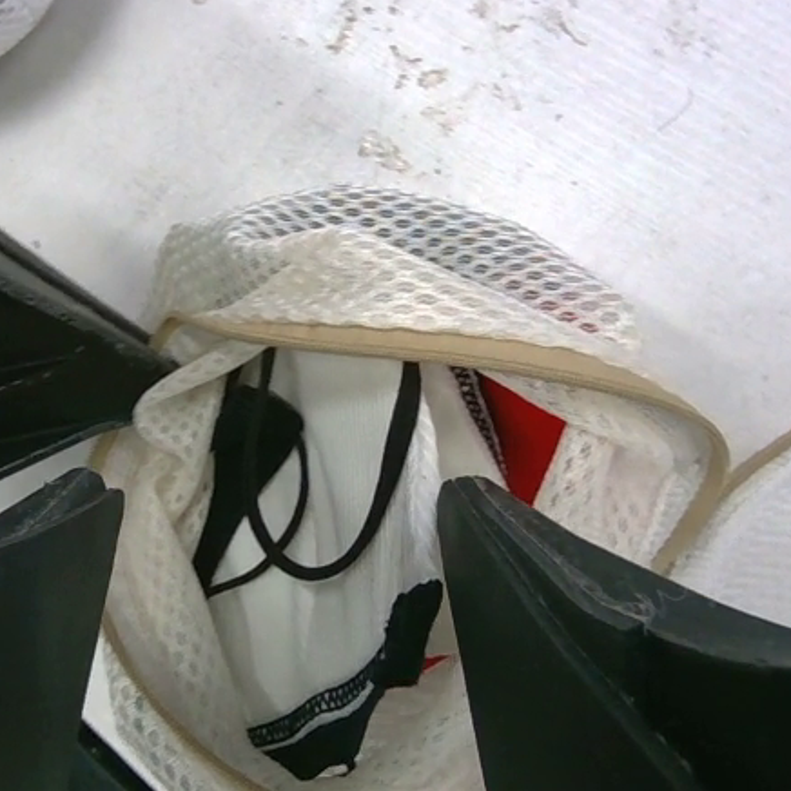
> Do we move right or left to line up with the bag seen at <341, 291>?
I'd say right.
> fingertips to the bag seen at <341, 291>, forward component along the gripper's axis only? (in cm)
4.6 cm more.
